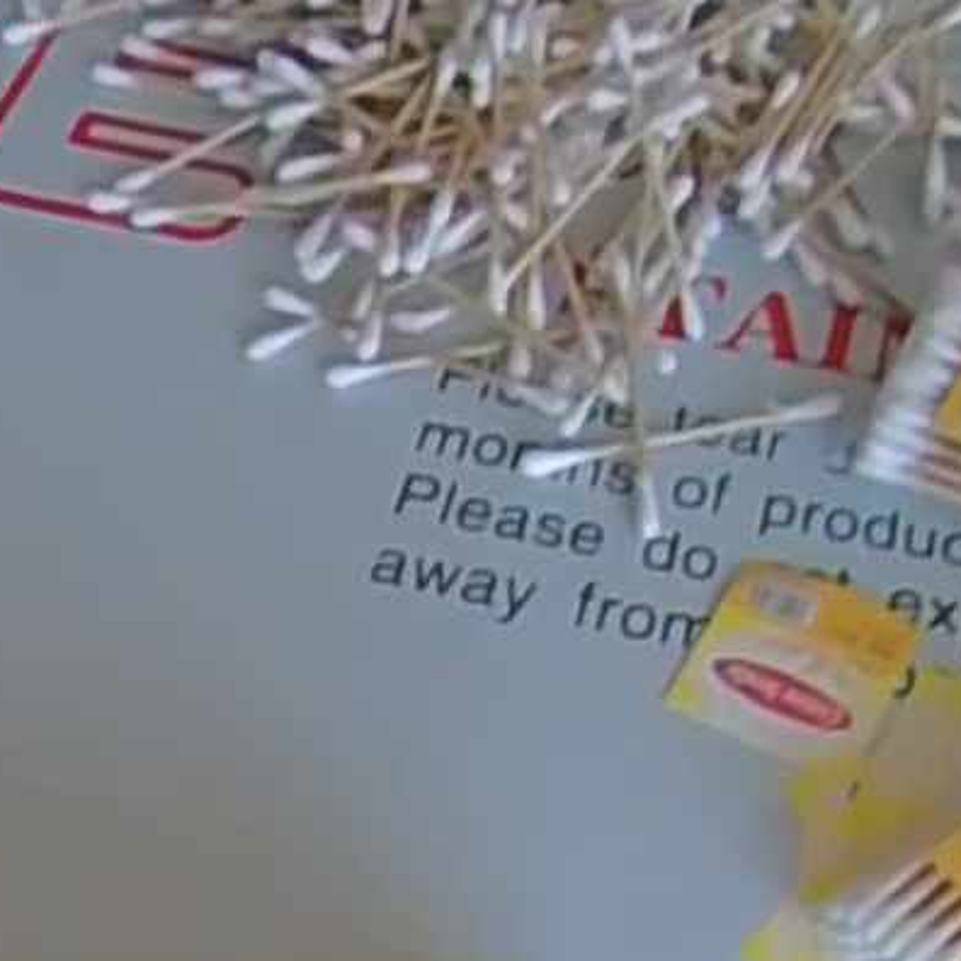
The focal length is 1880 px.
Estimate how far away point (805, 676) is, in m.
0.376
